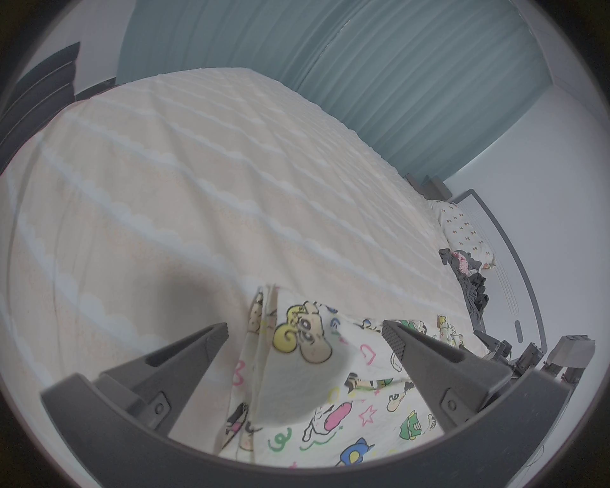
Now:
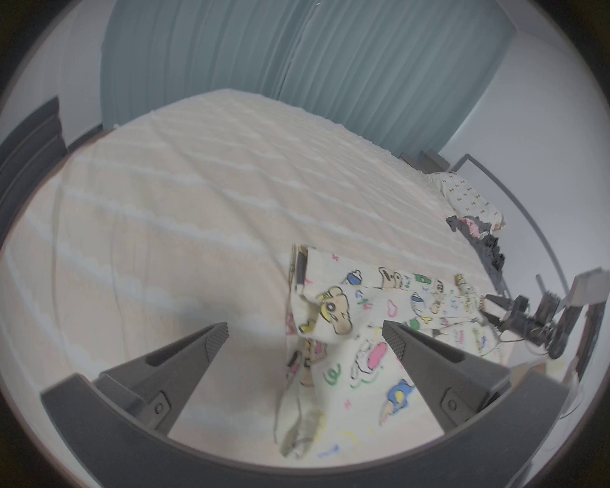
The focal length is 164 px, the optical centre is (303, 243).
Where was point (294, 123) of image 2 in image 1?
[306, 118]
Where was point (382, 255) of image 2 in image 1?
[368, 289]
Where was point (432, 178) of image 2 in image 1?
[432, 205]
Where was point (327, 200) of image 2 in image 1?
[320, 212]
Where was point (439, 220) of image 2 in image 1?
[432, 251]
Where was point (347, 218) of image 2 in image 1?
[338, 238]
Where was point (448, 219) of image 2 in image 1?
[441, 251]
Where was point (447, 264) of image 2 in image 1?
[433, 302]
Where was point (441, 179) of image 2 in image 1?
[441, 207]
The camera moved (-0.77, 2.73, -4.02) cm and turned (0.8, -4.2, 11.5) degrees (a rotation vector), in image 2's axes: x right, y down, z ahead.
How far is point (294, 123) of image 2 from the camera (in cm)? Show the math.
In image 1: (306, 118)
Lens distortion: too large to triangulate
Depth ≈ 54.5 cm
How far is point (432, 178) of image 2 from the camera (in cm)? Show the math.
In image 1: (432, 205)
Lens distortion: too large to triangulate
Depth ≈ 108.8 cm
